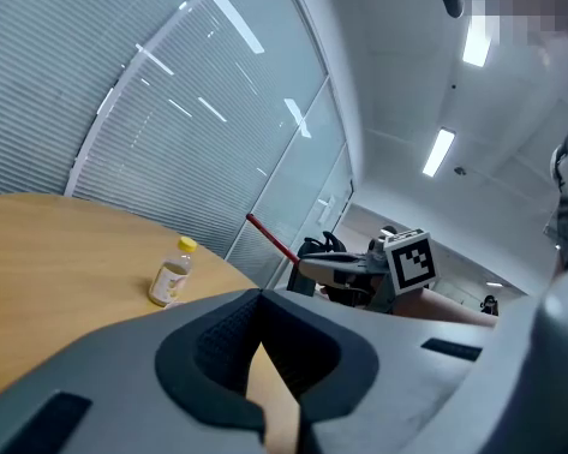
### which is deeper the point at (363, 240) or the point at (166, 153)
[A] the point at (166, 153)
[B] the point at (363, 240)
[B]

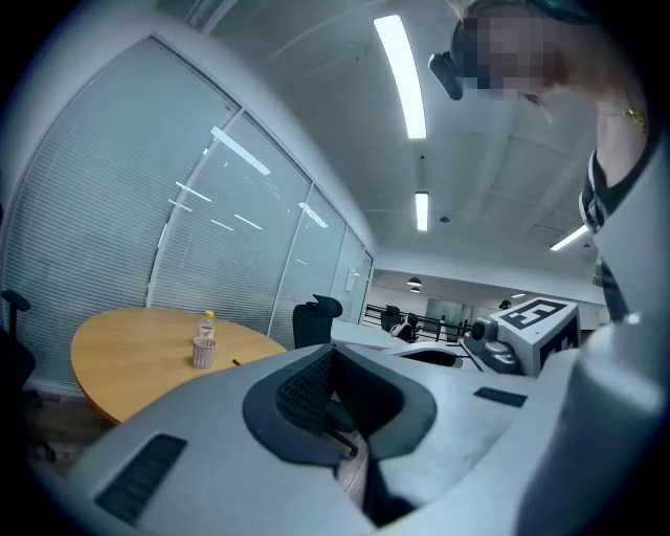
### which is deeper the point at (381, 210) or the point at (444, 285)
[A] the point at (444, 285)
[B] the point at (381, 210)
[A]

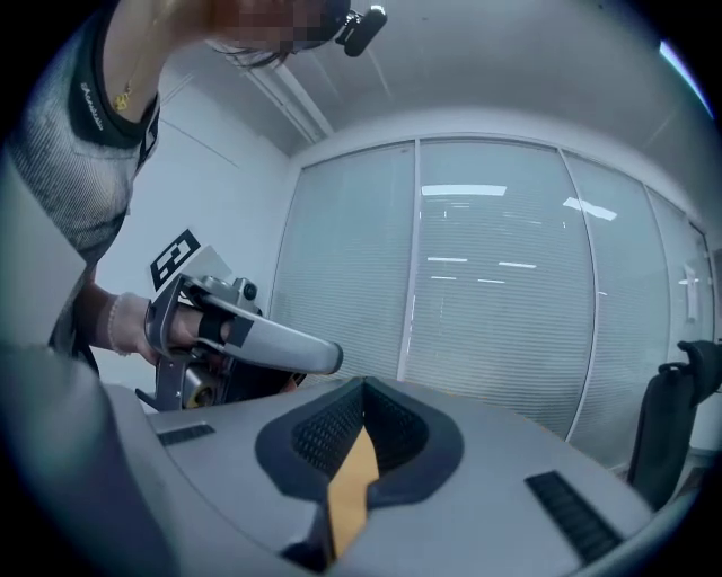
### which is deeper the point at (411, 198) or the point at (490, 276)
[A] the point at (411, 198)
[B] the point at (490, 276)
[A]

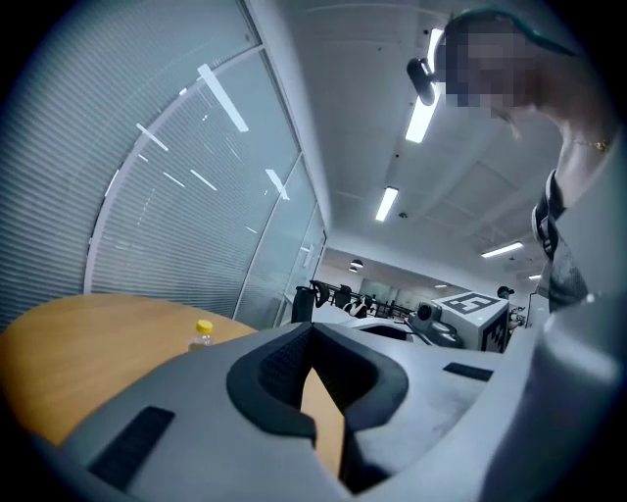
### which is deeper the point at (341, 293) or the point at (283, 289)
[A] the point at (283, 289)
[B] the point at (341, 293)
[B]

